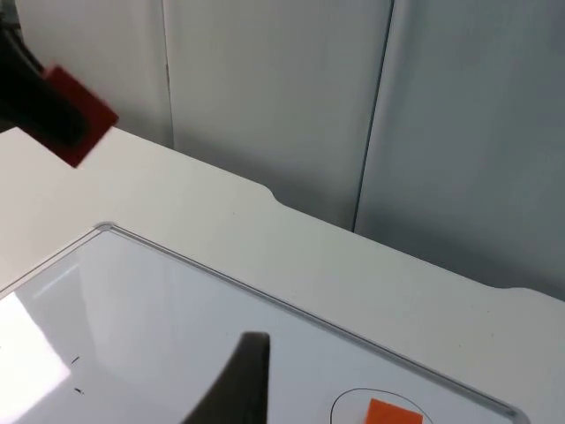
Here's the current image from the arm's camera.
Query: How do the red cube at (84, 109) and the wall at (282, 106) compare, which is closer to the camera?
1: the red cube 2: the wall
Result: 1
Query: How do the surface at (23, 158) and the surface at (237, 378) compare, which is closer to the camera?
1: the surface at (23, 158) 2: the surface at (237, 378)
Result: 2
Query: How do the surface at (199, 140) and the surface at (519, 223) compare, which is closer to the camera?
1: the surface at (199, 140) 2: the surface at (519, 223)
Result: 2
